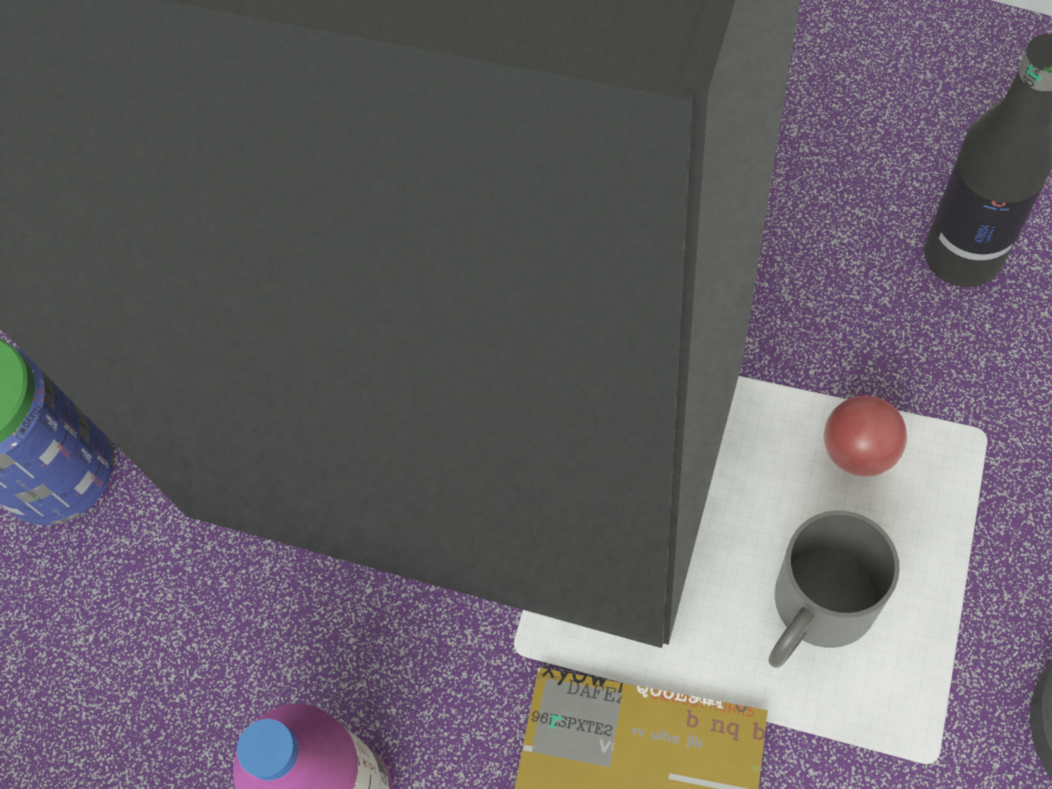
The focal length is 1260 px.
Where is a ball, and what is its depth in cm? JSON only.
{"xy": [865, 436], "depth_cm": 85.4}
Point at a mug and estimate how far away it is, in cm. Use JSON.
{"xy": [835, 579], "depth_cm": 86.5}
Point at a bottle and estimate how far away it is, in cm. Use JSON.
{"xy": [996, 177], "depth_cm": 83.1}
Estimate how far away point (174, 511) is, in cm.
93.3
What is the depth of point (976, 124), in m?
0.84
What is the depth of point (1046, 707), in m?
0.79
